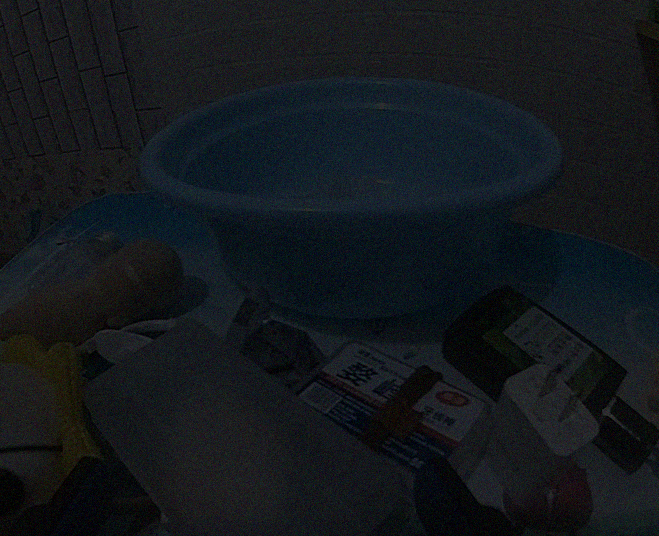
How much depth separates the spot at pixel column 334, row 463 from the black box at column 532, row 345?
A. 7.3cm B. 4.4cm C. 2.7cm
A
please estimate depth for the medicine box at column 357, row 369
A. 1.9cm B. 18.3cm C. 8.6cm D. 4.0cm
B
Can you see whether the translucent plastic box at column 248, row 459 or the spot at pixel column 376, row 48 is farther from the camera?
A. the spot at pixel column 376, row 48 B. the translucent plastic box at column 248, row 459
A
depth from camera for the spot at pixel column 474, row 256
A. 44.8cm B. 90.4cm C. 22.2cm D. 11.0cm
C
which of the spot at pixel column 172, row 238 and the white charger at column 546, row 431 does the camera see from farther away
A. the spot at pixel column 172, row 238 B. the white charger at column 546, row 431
A
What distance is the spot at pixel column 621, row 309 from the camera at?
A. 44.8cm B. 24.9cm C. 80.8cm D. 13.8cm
B
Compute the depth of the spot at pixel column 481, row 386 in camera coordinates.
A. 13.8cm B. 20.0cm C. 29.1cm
B
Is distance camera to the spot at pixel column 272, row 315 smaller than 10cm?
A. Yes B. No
B
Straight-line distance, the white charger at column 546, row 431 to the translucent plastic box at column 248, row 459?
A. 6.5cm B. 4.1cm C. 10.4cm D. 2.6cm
C
